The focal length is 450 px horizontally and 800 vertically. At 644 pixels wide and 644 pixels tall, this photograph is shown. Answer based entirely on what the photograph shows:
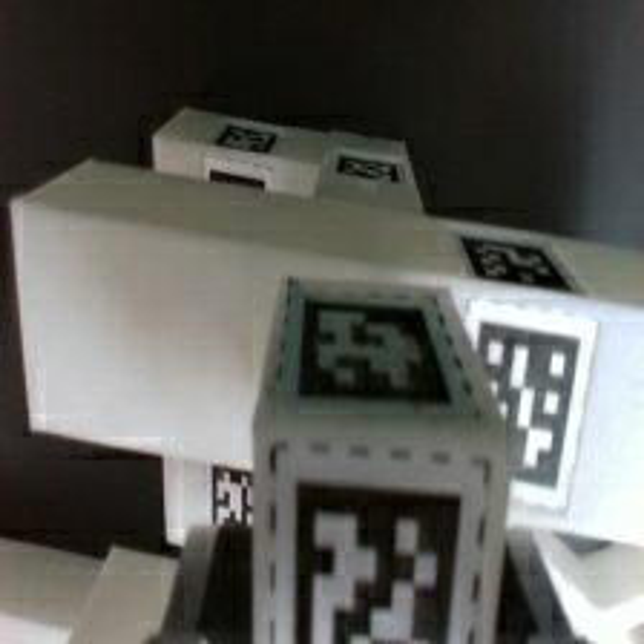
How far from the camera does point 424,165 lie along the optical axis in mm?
185

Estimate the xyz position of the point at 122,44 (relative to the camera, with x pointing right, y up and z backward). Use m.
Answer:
(-0.083, 0.062, -0.185)

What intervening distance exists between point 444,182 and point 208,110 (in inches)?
3.87

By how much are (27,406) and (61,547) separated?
0.045 meters

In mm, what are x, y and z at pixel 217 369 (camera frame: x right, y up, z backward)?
(-24, -6, -99)

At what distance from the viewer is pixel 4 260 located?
0.208 metres

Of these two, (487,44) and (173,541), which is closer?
(487,44)

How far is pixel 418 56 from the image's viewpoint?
0.580ft

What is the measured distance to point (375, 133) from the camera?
18.4cm

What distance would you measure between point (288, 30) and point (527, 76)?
0.304ft

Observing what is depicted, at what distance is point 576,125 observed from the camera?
0.177 meters

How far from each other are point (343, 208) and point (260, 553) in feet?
0.214

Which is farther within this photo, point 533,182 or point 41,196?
point 533,182

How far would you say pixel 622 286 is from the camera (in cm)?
9.7

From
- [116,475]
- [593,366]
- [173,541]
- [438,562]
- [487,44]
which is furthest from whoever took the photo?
[116,475]

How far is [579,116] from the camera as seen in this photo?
176 mm

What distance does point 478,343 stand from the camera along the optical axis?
0.308ft

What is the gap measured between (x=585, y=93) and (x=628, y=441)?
0.107 metres

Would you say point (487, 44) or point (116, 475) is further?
point (116, 475)

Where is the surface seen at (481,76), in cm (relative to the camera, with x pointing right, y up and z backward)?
(6.0, 5.2, -17.6)

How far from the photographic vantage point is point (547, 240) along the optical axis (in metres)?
0.105

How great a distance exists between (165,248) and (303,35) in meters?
0.103

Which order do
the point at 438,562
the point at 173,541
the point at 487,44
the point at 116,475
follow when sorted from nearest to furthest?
1. the point at 438,562
2. the point at 487,44
3. the point at 173,541
4. the point at 116,475
